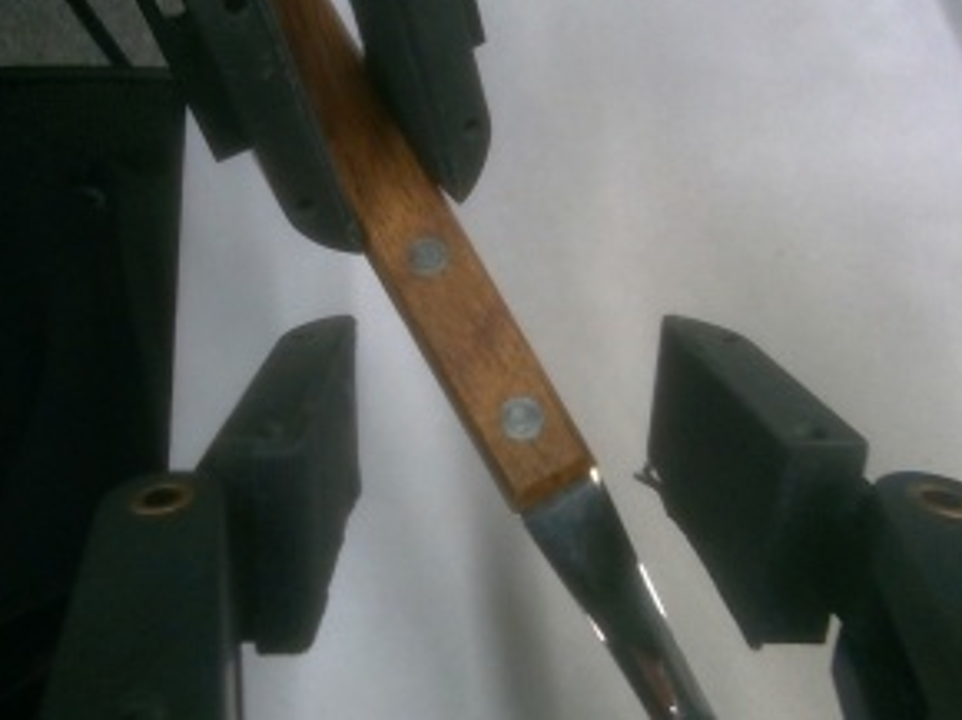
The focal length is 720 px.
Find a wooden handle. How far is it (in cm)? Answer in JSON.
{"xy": [419, 247], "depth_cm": 10.4}
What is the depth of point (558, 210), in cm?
17.7
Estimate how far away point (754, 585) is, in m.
0.07
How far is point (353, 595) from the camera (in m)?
0.14
